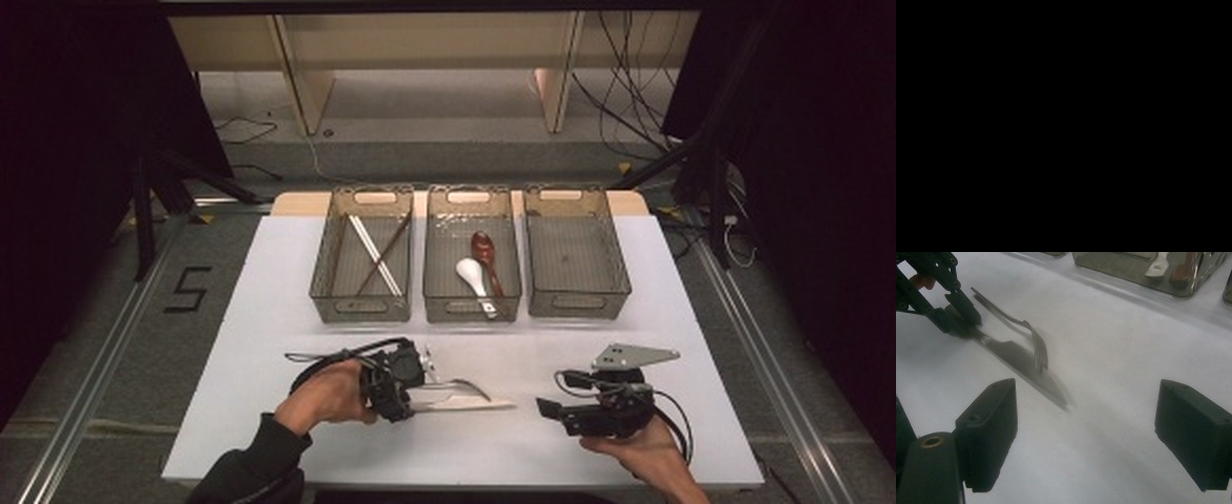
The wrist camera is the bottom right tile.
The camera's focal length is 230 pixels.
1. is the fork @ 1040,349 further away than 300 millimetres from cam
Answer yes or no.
no
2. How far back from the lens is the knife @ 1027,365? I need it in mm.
214 millimetres
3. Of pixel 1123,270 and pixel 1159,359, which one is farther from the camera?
pixel 1123,270
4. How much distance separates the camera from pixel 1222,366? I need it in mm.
164 millimetres
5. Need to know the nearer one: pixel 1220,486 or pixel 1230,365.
pixel 1220,486
